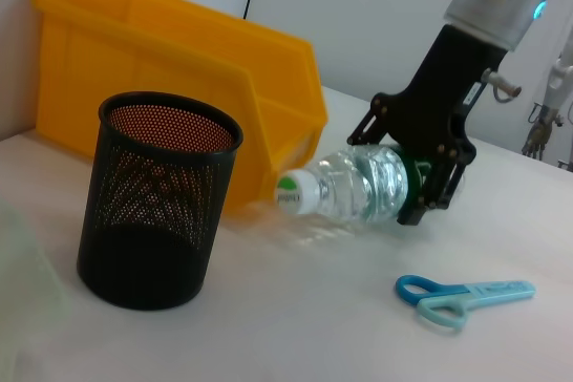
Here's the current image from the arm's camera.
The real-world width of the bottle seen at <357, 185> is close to 5.4 cm.
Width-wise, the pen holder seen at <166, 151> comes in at 7.4 cm.
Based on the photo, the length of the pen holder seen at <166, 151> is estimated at 12.7 cm.
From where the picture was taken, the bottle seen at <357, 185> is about 47.6 cm away.
